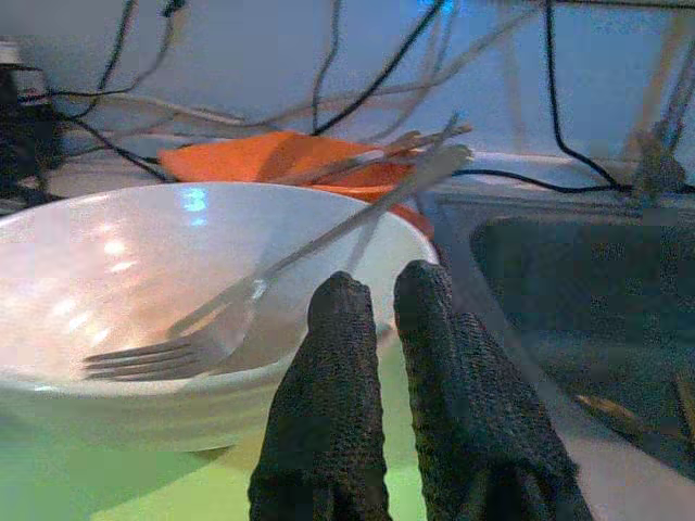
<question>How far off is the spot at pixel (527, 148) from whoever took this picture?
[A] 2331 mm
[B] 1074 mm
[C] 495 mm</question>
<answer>C</answer>
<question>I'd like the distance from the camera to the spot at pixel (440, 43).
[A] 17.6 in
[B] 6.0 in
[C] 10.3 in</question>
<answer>A</answer>
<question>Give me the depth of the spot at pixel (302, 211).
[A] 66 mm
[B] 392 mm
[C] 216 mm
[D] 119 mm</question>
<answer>C</answer>
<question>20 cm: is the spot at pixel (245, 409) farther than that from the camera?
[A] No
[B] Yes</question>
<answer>A</answer>
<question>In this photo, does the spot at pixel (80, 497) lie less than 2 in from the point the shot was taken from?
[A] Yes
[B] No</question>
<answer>B</answer>
